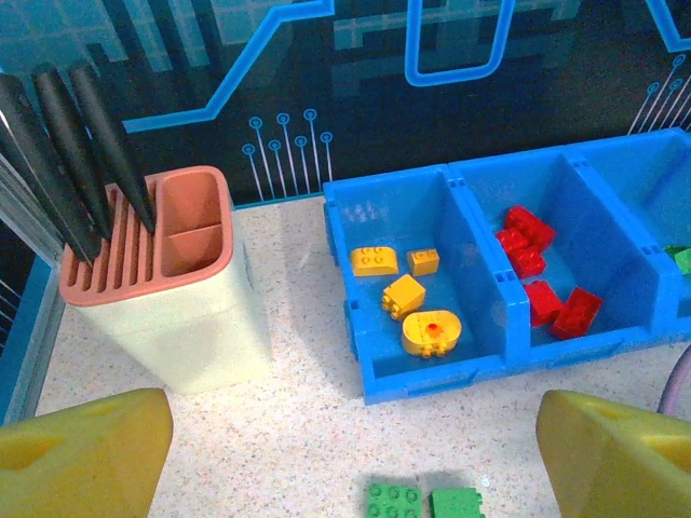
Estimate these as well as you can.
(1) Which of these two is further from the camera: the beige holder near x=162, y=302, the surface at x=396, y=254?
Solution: the surface at x=396, y=254
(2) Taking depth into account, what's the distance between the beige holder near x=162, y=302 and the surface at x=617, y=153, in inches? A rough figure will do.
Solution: 22in
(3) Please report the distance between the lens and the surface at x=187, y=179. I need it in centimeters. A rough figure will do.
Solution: 38cm
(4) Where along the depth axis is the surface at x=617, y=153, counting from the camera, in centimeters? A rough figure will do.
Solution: 52cm
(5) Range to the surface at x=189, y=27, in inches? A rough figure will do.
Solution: 18in
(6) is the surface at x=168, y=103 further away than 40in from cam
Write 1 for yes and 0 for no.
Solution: 0
